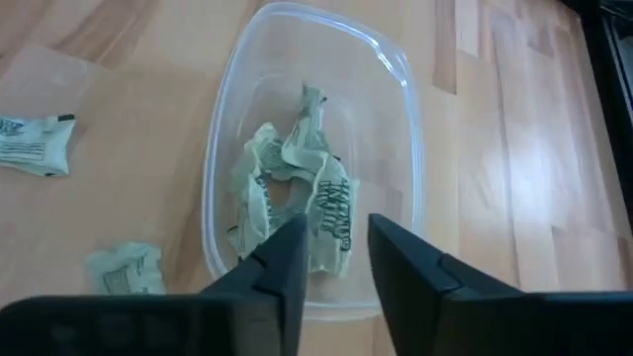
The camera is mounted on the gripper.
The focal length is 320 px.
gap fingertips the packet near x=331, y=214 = 4 centimetres
